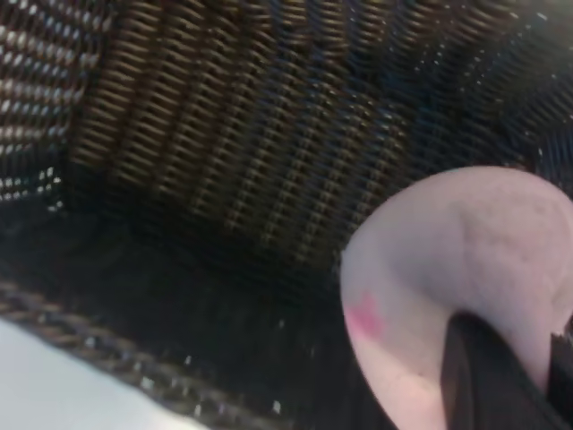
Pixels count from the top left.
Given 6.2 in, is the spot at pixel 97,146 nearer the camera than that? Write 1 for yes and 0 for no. 0
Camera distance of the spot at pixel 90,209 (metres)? The spot at pixel 90,209 sits about 0.300 m away.
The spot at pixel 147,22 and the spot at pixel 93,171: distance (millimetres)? My estimate is 100 mm.
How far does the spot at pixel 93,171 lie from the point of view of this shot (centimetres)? Approximately 30.0 cm.
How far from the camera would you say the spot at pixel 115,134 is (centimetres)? I'd estimate 30.1 cm.
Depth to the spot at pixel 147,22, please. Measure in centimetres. 28.8 cm, roughly.
